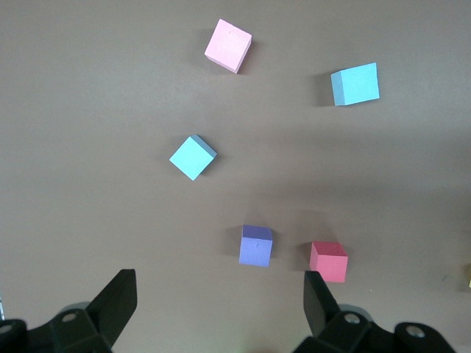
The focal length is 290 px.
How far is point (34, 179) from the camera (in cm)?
61.8
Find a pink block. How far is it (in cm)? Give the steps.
Position in the image: (229, 43)
Edge pixels: (218, 64), (237, 28)
Size in pixels = sqrt((237 - 218)**2 + (64 - 28)**2) = 41 px
Actual size ~ 6.5 cm
Depth = focal length * actual size / size in pixels = 290 * 6.5 / 41 = 46.0 cm
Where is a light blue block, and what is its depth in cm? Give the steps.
Position in the image: (193, 156)
Edge pixels: (181, 145), (205, 167)
Size in pixels = sqrt((205 - 181)**2 + (167 - 145)**2) = 33 px
Actual size ~ 5.9 cm
Depth = focal length * actual size / size in pixels = 290 * 5.9 / 33 = 51.8 cm
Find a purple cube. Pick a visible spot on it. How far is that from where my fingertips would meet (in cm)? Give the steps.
Where the fingertips would meet: pixel (219, 287), depth ~ 16.4 cm
Purple cube: pixel (257, 239), depth ~ 56.7 cm
Forward = object depth - fingertip depth = 56.7 - 16.4 = 40.3 cm
Right of the fingertips ~ 5.0 cm
Down from the fingertips ~ 5.6 cm
Distance = sqrt(forward**2 + right**2 + down**2) = sqrt(40.3**2 + 5.0**2 + 5.6**2) = 41.0 cm
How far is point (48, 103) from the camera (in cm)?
57.7
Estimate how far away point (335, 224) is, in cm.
61.3
